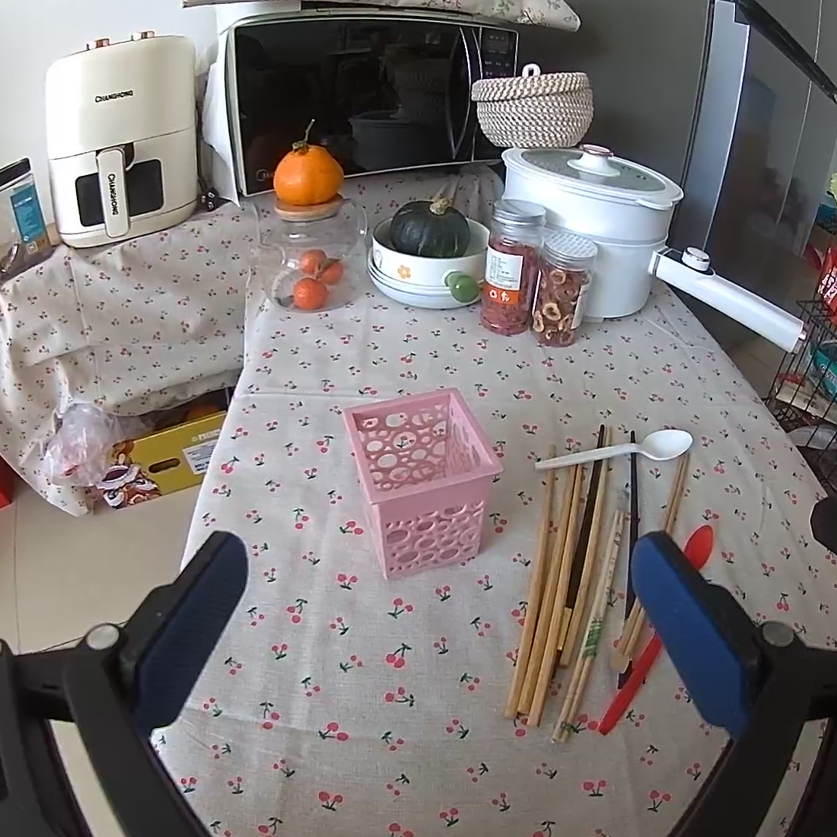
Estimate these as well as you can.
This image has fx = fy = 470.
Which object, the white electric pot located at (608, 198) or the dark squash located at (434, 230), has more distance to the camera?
The dark squash.
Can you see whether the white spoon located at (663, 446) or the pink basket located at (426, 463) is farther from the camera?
The white spoon.
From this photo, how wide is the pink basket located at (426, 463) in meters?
Roughly 0.08 m.
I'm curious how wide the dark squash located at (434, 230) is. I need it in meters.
Roughly 0.10 m.
